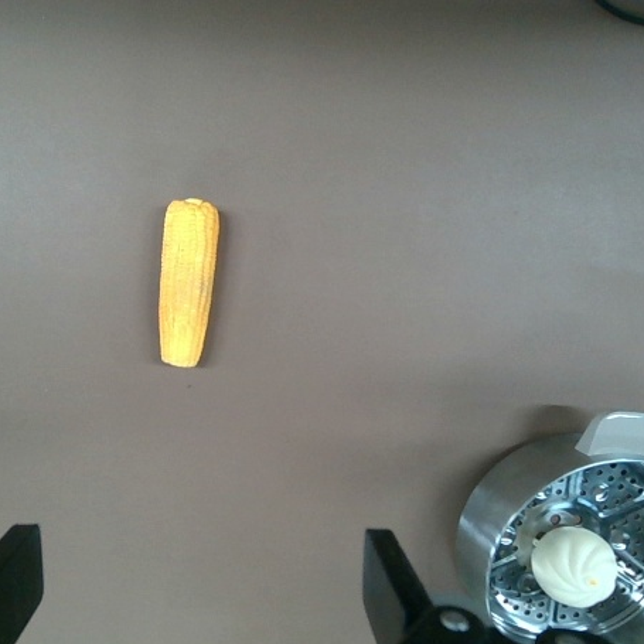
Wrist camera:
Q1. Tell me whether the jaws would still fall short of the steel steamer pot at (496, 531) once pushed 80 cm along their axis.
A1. No

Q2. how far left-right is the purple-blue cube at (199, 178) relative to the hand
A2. I can't see the purple-blue cube here.

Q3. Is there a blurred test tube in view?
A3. No

